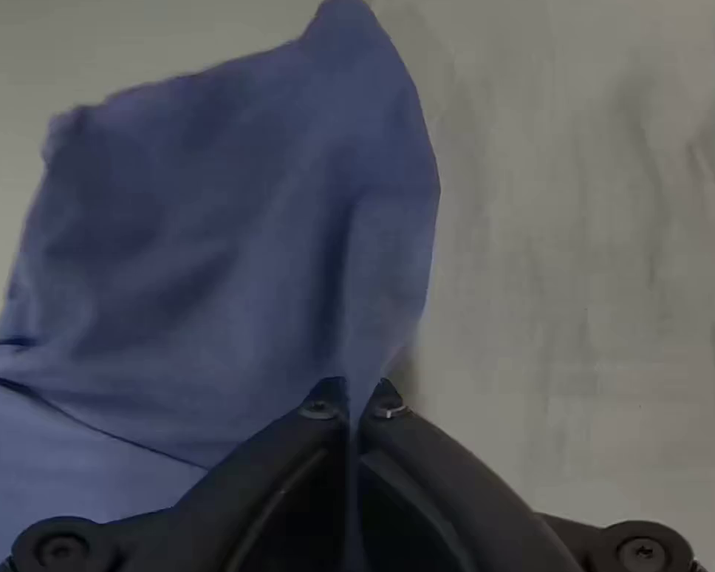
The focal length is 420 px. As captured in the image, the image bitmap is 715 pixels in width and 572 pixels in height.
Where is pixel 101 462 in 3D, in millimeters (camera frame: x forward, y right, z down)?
(122, -87, 65)

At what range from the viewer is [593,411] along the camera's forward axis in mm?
125

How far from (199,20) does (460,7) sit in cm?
13.2

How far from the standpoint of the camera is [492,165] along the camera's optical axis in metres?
0.15

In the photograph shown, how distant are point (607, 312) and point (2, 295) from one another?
9.31 inches

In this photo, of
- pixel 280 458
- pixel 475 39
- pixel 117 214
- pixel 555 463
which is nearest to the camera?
pixel 280 458

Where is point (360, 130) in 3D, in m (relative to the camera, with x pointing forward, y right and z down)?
(0.143, 0.001, -0.055)

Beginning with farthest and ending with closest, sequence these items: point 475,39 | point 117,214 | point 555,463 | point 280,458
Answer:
point 475,39 → point 117,214 → point 555,463 → point 280,458

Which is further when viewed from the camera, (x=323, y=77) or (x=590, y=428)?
(x=323, y=77)

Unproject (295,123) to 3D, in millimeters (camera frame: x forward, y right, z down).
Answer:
(147, -23, -60)

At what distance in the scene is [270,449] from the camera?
0.08m

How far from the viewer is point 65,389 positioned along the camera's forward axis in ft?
0.41

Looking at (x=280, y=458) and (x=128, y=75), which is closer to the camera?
(x=280, y=458)

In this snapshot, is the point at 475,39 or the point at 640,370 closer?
the point at 640,370

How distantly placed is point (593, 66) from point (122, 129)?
0.21 metres

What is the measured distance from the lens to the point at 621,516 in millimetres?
115

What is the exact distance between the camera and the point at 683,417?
12.1 centimetres

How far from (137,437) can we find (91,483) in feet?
0.09

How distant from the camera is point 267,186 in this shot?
14.3 centimetres

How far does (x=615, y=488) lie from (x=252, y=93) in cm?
19.9

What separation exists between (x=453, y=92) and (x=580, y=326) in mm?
103

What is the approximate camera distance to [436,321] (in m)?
0.13

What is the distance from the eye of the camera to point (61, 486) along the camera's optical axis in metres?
0.12
